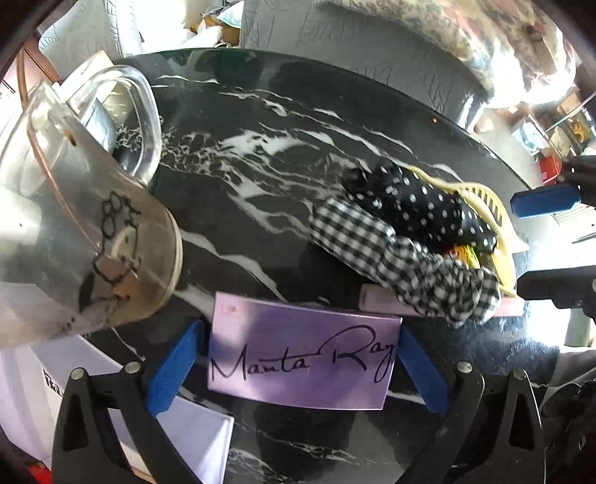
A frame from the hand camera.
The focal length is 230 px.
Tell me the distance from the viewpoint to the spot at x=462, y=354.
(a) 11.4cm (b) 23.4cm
(a)
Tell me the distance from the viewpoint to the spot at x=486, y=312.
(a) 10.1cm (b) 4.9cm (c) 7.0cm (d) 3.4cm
(c)
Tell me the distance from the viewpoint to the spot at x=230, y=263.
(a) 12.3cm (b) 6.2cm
(a)
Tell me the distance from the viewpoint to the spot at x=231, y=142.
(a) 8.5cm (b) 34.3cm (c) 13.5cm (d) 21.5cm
(c)
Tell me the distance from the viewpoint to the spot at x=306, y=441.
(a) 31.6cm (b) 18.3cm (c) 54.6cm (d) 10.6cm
(d)
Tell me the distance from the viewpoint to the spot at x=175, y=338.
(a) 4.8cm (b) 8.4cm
(b)
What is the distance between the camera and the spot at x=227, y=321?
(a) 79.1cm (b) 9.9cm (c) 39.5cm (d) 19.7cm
(b)
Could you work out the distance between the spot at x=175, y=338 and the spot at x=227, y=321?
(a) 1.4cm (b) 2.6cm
(b)
